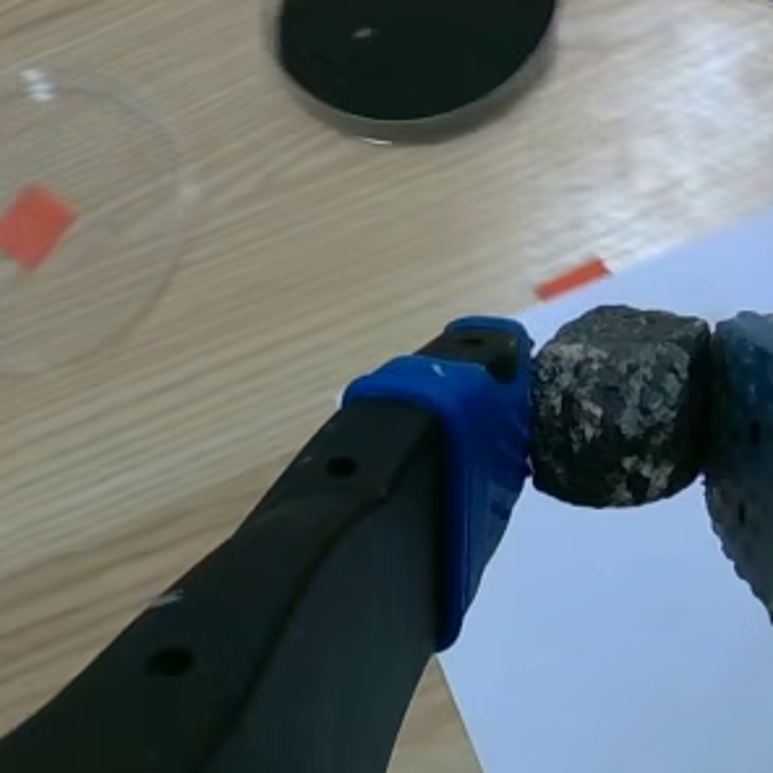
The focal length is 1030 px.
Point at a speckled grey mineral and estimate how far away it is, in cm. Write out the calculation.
Location: (615, 398)
Edge pixels: (532, 402), (707, 413)
Size in pixels = sqrt((707 - 532)**2 + (413 - 402)**2) = 175 px
True size ~ 2.4 cm
Depth = focal length * true size / size in pixels = 1030 * 2.4 / 175 = 14.1 cm
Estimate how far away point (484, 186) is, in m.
0.289
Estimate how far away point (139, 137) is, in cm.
30.0
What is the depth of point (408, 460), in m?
0.105
